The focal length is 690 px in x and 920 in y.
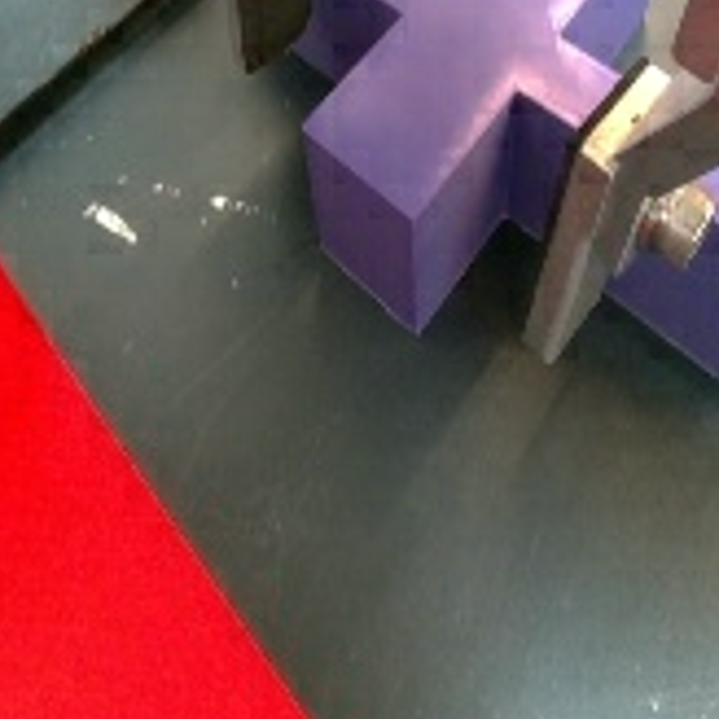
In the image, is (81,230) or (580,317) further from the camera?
(81,230)

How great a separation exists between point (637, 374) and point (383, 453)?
5.4 cm

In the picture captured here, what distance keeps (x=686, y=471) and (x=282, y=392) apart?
8.2 centimetres

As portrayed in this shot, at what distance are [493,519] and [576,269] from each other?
3.9 centimetres

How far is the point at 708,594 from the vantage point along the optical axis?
125 millimetres

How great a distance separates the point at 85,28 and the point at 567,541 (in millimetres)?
160

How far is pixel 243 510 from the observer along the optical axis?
0.456 feet

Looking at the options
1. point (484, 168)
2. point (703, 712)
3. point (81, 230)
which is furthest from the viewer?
point (81, 230)

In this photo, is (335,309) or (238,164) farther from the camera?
(238,164)

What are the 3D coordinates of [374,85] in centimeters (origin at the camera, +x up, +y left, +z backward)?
(4.3, -0.3, -14.2)

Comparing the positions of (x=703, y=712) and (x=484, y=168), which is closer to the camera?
(x=703, y=712)

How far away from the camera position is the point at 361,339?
152 millimetres

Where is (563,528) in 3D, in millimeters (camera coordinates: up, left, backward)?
(-24, -39, -132)

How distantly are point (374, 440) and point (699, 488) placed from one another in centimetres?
6.3

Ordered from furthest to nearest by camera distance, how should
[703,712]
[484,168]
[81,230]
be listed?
[81,230]
[484,168]
[703,712]

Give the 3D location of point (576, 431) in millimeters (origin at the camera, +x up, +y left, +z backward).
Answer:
(-11, -44, -139)

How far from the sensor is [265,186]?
172 millimetres

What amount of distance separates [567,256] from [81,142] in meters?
0.132

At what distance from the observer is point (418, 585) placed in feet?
0.427

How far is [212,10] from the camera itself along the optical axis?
0.662 ft

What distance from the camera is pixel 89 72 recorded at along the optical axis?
0.193m

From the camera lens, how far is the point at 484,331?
0.494ft

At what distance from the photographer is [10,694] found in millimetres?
62
